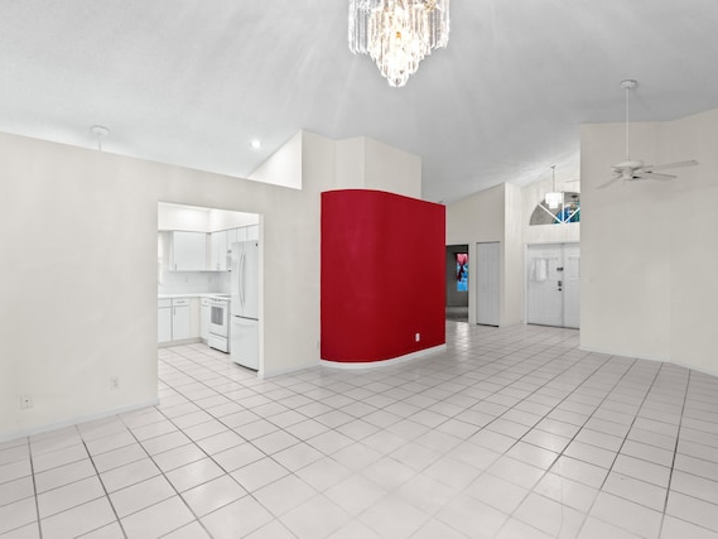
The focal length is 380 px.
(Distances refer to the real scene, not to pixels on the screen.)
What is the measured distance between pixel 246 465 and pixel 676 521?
2578 millimetres

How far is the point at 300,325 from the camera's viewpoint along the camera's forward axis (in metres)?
5.07

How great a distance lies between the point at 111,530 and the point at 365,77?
414 centimetres

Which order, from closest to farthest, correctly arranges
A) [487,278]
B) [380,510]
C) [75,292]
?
[380,510] < [75,292] < [487,278]

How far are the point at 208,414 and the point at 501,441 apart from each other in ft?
8.56

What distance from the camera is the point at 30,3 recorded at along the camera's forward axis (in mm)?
2592

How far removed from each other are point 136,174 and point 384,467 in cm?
340

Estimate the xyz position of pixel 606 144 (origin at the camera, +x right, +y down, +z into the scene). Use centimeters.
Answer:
(389, -196, 579)

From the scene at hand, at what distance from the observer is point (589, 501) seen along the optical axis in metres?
2.16

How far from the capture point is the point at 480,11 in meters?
3.07

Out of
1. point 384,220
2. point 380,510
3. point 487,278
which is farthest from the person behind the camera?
point 487,278

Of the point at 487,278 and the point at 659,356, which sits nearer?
the point at 659,356

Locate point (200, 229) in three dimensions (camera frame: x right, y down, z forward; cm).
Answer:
(-299, -76, 716)

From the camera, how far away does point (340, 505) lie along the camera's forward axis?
217 centimetres

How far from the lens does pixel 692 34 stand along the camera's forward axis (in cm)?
330

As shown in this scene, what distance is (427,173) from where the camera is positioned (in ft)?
23.3

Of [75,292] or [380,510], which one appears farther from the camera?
[75,292]

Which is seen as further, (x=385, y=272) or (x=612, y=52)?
(x=385, y=272)

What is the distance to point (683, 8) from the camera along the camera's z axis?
118 inches

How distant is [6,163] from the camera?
3.02m

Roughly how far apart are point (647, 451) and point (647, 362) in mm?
3263

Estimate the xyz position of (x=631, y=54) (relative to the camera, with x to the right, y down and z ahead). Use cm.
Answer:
(274, -215, 370)

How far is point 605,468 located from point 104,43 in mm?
4856
